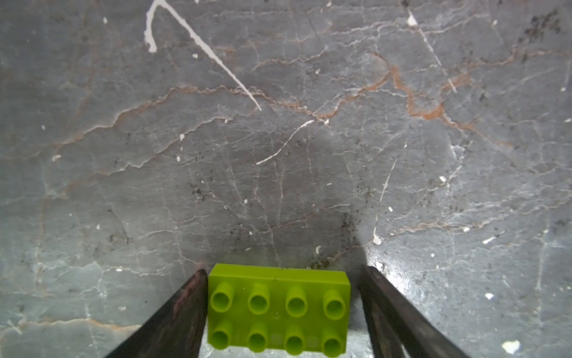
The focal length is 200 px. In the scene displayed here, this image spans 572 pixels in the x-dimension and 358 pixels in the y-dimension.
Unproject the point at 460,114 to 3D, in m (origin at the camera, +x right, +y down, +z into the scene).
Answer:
(0.080, -0.024, 0.091)

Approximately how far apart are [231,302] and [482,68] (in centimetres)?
14.5

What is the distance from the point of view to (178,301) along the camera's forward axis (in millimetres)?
71

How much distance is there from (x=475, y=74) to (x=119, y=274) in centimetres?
19.1

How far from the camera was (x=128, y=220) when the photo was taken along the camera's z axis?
0.321 ft

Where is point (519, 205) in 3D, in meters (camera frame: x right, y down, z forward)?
(0.109, 0.016, 0.093)

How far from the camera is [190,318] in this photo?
7.9 cm

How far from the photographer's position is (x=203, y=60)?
9.2 centimetres

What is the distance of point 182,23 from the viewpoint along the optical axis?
0.091 meters

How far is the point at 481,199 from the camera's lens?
0.307 ft

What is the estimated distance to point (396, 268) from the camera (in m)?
0.096

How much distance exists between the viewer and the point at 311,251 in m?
0.097

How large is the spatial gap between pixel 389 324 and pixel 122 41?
158 millimetres

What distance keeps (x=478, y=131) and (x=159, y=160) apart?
149 millimetres

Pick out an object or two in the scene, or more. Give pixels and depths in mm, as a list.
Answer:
- lime brick (278, 306): 84 mm
